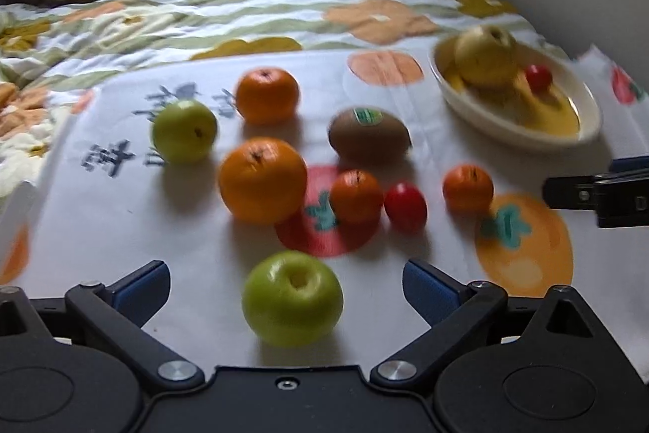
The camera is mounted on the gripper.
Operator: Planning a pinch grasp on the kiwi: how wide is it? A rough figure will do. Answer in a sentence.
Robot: Edge to edge, the kiwi spans 4 cm.
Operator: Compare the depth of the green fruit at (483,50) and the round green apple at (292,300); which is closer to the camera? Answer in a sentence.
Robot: Comparing the green fruit at (483,50) and the round green apple at (292,300), the smaller distance from the camera belongs to the round green apple.
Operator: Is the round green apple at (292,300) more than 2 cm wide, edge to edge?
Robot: yes
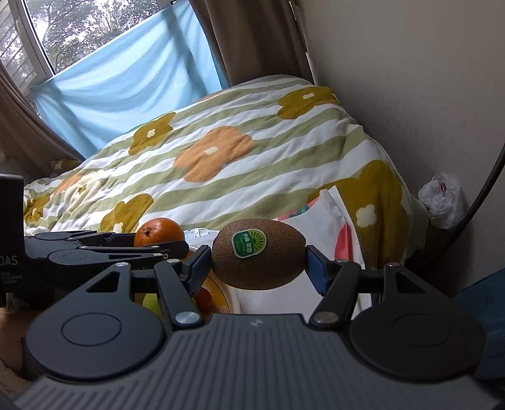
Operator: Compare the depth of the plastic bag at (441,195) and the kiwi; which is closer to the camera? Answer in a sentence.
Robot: Comparing the plastic bag at (441,195) and the kiwi, the smaller distance from the camera belongs to the kiwi.
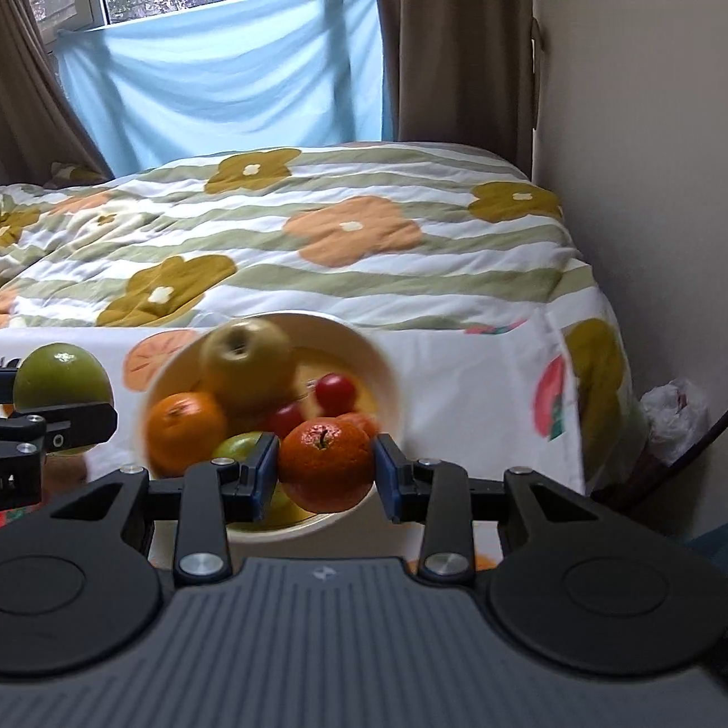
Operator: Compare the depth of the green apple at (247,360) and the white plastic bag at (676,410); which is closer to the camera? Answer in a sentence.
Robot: Comparing the green apple at (247,360) and the white plastic bag at (676,410), the smaller distance from the camera belongs to the green apple.
